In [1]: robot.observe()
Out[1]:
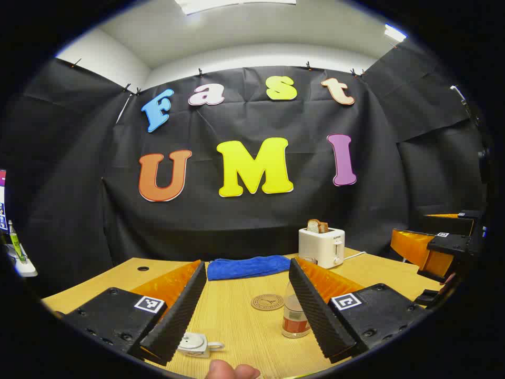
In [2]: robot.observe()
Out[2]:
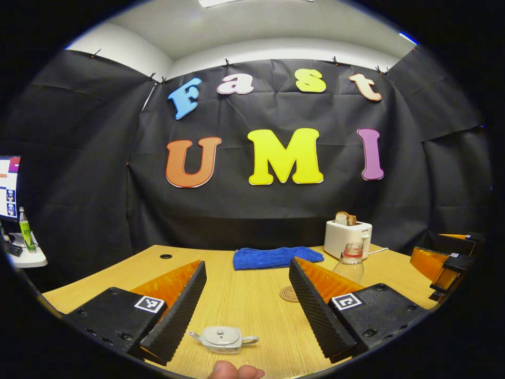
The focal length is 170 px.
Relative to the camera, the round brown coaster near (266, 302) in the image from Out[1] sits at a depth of 340 millimetres.
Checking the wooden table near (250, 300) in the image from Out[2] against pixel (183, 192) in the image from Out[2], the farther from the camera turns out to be pixel (183, 192) in the image from Out[2].
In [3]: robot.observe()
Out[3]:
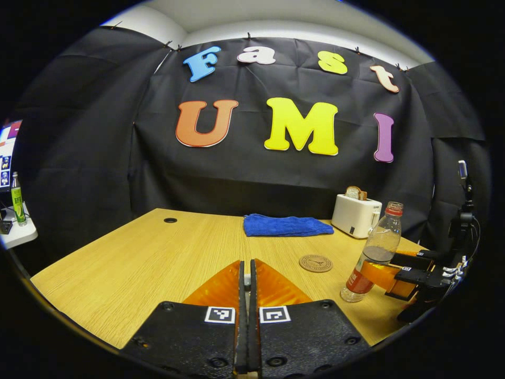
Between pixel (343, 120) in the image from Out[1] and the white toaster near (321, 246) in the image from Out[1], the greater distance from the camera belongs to pixel (343, 120) in the image from Out[1].
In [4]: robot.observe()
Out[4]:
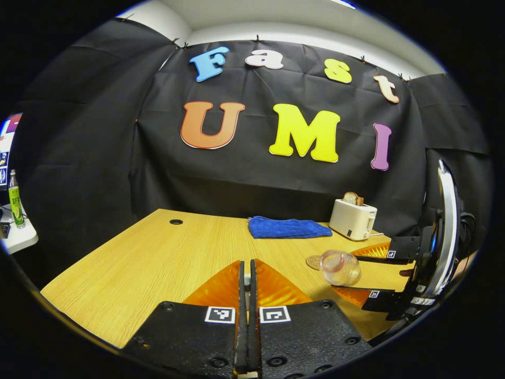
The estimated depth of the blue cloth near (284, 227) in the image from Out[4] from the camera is 610 millimetres.
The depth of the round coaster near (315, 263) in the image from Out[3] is 362 millimetres.
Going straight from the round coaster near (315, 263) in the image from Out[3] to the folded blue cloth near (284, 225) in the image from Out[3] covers 230 millimetres.
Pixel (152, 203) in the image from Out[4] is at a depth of 763 millimetres.
